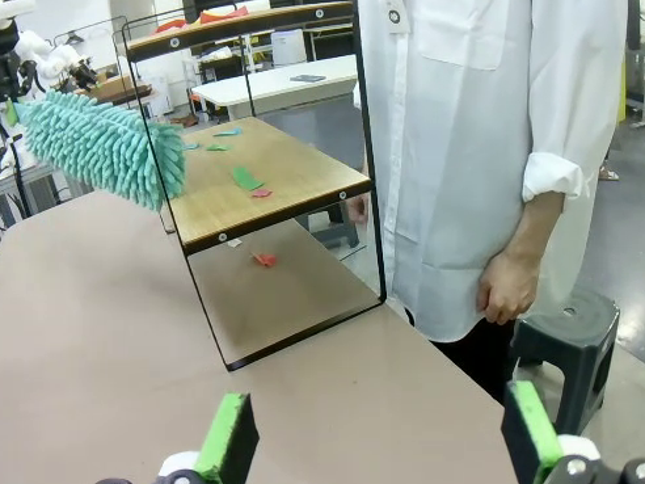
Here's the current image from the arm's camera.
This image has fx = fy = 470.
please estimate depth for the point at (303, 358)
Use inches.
Roughly 19.8in
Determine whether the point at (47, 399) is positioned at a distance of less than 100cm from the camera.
Yes
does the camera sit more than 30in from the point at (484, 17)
No
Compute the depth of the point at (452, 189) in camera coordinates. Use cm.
Roughly 63.6cm
